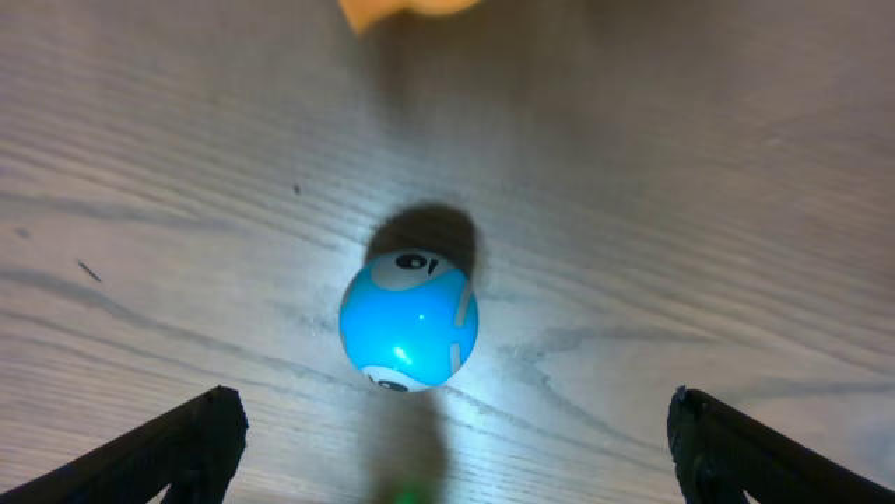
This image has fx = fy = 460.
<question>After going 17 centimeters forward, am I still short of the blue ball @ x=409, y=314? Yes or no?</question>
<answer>No</answer>
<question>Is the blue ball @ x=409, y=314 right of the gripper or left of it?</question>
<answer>Left for the blue ball @ x=409, y=314.</answer>
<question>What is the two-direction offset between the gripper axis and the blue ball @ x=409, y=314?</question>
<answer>Go 1.5 centimeters left and 2.3 centimeters down.</answer>
